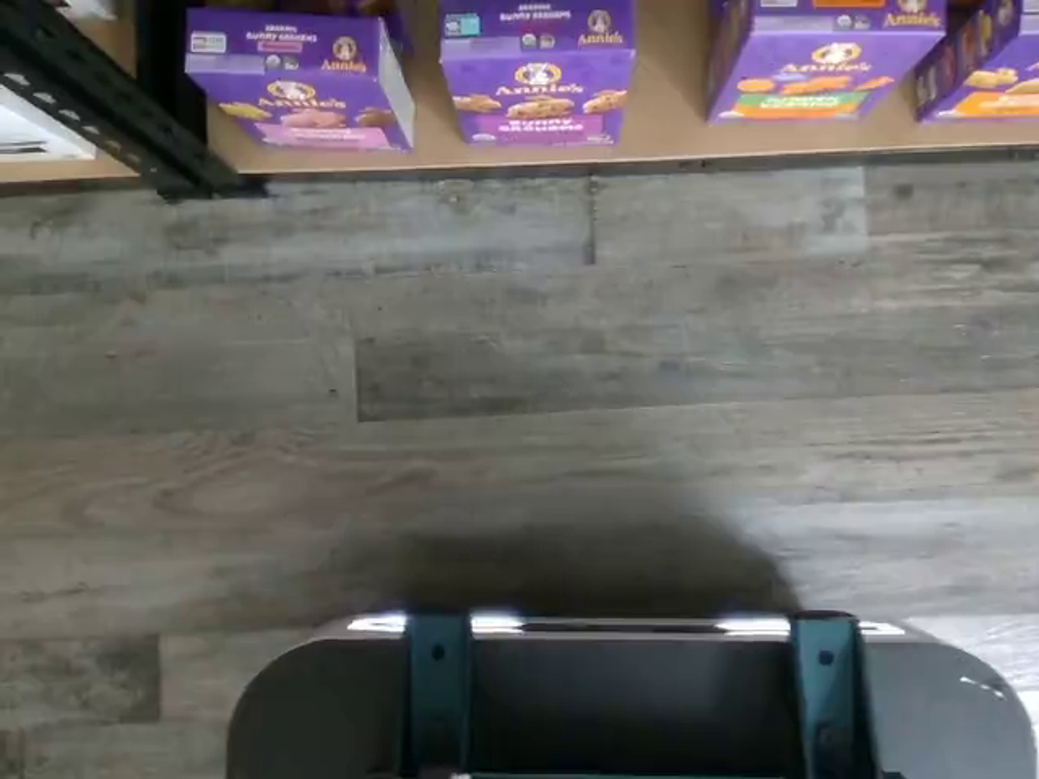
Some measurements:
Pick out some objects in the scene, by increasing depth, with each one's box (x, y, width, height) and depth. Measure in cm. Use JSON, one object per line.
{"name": "purple snack box", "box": [185, 8, 229, 141], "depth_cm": 70.6}
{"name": "purple snack box", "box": [440, 0, 195, 146], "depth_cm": 72.5}
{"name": "purple snack box", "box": [708, 0, 238, 122], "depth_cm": 73.5}
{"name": "purple snack box", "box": [914, 0, 125, 122], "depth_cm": 76.5}
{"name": "black metal shelf post", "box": [0, 0, 263, 200], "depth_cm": 76.6}

